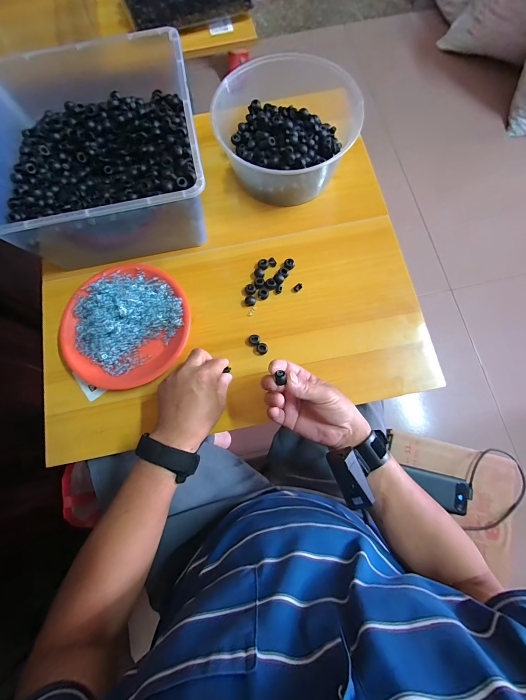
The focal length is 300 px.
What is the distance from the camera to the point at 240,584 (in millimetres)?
280

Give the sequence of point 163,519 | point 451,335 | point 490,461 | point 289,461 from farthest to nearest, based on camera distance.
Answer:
point 451,335 → point 490,461 → point 289,461 → point 163,519

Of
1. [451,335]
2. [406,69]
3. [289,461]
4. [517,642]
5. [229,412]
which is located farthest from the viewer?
[406,69]

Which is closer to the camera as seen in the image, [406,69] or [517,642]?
[517,642]

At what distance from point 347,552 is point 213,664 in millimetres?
166

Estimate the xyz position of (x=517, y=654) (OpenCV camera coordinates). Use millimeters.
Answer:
(165, 198, 199)

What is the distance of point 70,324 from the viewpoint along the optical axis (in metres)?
0.470

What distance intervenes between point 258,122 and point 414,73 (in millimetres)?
1126

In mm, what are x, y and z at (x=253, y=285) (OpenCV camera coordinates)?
(-15, -105, 491)

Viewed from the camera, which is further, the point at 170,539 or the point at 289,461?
the point at 289,461

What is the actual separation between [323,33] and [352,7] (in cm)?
15.6

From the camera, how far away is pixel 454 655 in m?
0.201

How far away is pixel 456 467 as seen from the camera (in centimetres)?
66.4

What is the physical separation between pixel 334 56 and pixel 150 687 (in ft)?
5.820

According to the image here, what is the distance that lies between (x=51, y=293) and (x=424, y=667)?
0.633 meters

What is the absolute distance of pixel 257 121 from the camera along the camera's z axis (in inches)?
20.31

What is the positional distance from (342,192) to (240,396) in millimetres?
402

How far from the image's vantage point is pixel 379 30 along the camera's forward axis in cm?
120.8

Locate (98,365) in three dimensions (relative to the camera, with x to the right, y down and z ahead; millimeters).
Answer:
(-249, 24, 461)

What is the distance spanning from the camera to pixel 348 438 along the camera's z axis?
387mm

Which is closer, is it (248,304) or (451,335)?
(248,304)

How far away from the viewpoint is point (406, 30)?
1197 millimetres

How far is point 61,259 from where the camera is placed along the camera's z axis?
50.8 cm
